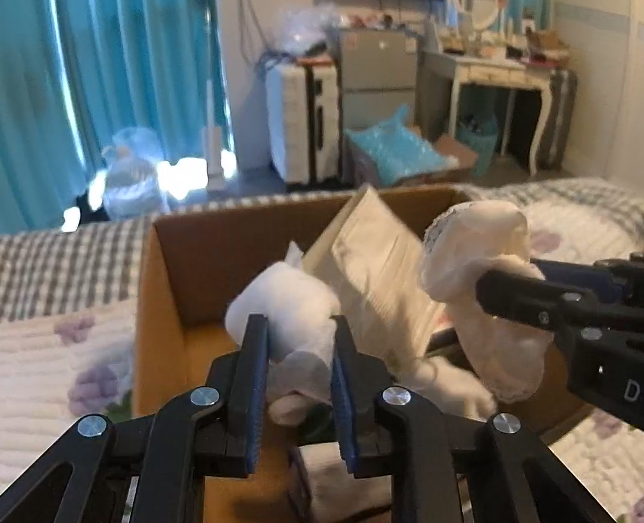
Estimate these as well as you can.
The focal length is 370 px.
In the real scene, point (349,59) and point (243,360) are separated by 1.66 m, point to point.
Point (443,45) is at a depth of 1.65 m.
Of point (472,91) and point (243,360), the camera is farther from point (472,91).
